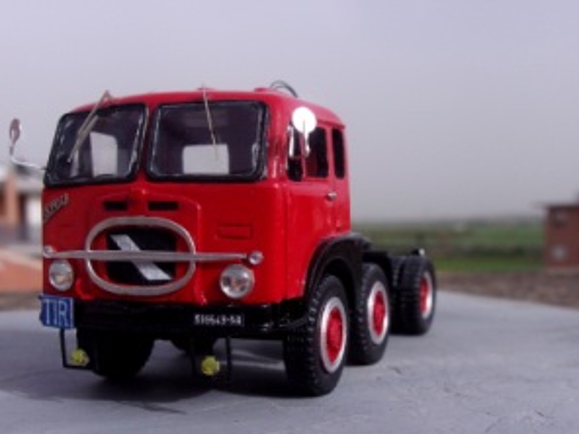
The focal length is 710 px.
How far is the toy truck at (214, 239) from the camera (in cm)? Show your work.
Endpoints: (43, 265), (433, 265)
True span ≈ 10.7 cm
Apparent span = 433 - 43 = 390 px
Depth = focal length · true span / apparent span = 710 · 10.7 / 390 = 19.5 cm
